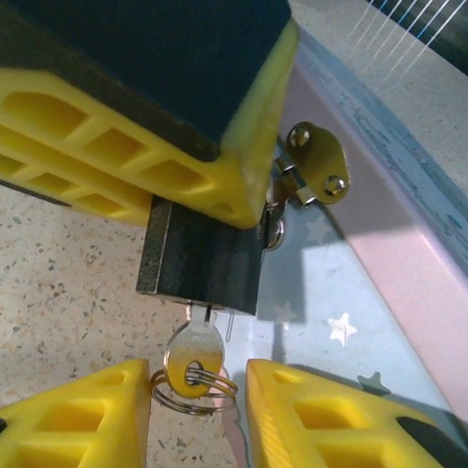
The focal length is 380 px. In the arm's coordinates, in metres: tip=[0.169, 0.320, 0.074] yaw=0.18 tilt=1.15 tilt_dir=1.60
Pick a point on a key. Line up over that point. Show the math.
Key: at (196, 352)
Going straight down, the gripper lands at: (198, 379)
Gap right in the picture ≈ -0.005 m
Gap up in the picture ≈ 0.002 m
Picture right, in the arm's axes = (cos(yaw), sin(yaw)) = (cos(0.18), sin(0.18)) = (0.984, 0.179)
Picture up, in the arm's axes = (-sin(yaw), cos(yaw)) = (-0.179, 0.984)
Move = gap right · picture right + gap up · picture up = -0.005 · (0.984, 0.179) + 0.002 · (-0.179, 0.984) = (-0.005, 0.001) m
New position = tip + move = (0.169, 0.320) + (-0.005, 0.001) = (0.164, 0.321) m
Distance to move = √((-0.005)² + 0.001²) = 0.005 m
Lined up before moving (within 0.02 m)? 0.005 < 0.02, so yes
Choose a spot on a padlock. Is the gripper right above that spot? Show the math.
Padlock: at (201, 257)
Going straight down, the gripper lands at: (198, 379)
Gap right in the picture ≈ -0.008 m
Gap up in the picture ≈ 0.016 m
Picture right, in the arm's axes = (cos(yaw), sin(yaw)) = (cos(0.18), sin(0.18)) = (0.984, 0.179)
Picture up, in the arm's axes = (-sin(yaw), cos(yaw)) = (-0.179, 0.984)
Move = gap right · picture right + gap up · picture up = -0.008 · (0.984, 0.179) + 0.016 · (-0.179, 0.984) = (-0.011, 0.014) m
New position = tip + move = (0.169, 0.320) + (-0.011, 0.014) = (0.158, 0.334) m
Distance to move = √((-0.011)² + 0.014²) = 0.018 m
Lined up (within 0.02 m)? 0.018 < 0.02, so yes
